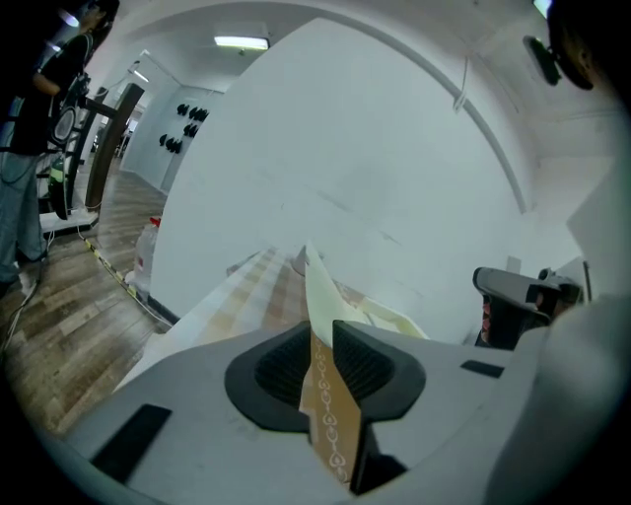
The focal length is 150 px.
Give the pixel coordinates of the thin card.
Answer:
(330, 414)

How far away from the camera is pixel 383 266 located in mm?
649

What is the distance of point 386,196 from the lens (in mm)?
580

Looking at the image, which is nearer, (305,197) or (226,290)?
(226,290)

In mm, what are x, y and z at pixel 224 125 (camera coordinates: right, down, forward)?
(-399, -536, 461)

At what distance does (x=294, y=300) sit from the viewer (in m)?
0.331

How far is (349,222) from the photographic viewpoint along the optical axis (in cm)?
59.5

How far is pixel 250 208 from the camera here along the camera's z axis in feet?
1.819

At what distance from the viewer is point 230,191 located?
1.745 feet

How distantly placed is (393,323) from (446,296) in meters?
0.573

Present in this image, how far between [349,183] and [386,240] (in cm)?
29.1

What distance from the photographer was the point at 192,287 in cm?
60.5

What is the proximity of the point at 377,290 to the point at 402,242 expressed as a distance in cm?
25.8

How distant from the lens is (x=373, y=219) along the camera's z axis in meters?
0.598

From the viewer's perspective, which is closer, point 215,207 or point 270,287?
point 270,287

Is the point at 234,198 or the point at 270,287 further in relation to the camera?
the point at 234,198

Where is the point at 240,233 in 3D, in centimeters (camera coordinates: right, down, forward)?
(-32.0, -7.3, 57.2)

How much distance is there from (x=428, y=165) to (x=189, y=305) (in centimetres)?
139.5
